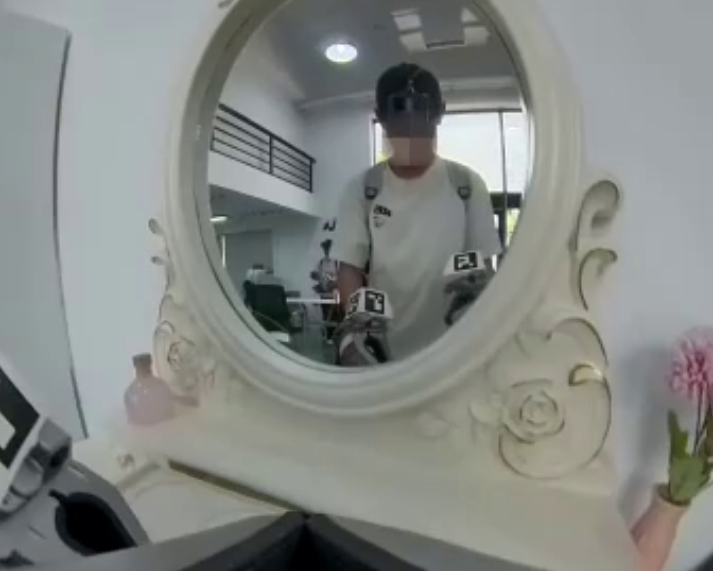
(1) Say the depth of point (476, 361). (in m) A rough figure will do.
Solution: About 0.31 m.
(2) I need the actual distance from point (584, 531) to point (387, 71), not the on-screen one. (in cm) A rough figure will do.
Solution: Somewhere around 54 cm.
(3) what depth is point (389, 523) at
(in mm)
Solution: About 240 mm from the camera.
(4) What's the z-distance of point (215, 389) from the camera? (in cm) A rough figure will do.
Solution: Roughly 45 cm.
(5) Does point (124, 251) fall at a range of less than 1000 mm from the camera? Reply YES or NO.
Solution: YES
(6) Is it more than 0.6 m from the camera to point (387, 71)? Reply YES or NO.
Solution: NO
